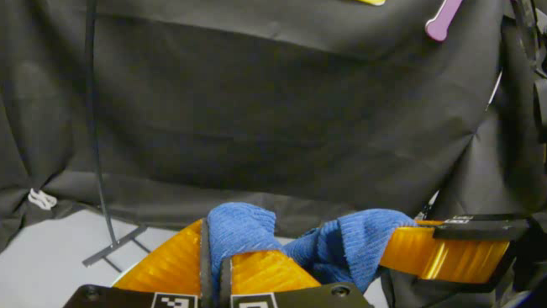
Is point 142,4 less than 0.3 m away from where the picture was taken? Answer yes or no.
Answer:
no
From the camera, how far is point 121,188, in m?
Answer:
0.846 m
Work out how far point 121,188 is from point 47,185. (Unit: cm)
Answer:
35.2 cm
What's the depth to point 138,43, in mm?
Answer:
529 mm
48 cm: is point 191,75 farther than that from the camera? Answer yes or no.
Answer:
yes
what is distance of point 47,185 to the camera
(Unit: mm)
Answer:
793 mm
